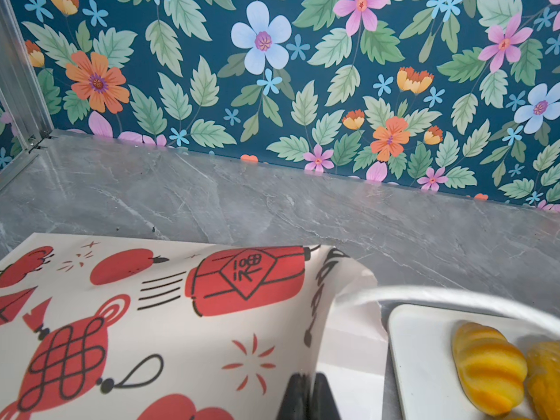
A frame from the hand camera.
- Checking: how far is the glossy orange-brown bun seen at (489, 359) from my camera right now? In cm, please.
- approximately 30.4 centimetres
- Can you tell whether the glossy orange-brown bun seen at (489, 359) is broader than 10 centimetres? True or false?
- false
